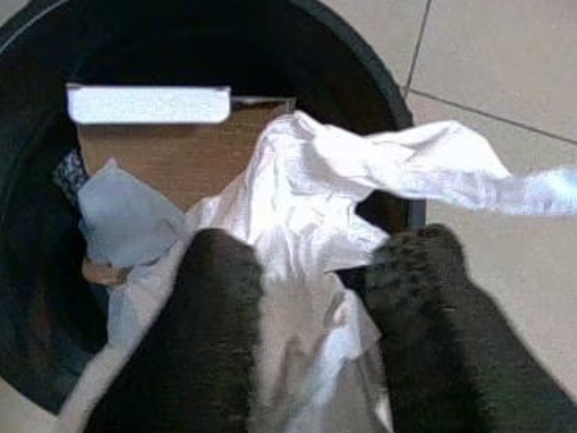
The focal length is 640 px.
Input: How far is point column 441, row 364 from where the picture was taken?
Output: roughly 2.8 inches
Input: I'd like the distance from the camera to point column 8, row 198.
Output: roughly 15.3 inches
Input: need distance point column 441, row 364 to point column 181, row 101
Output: roughly 13.4 inches
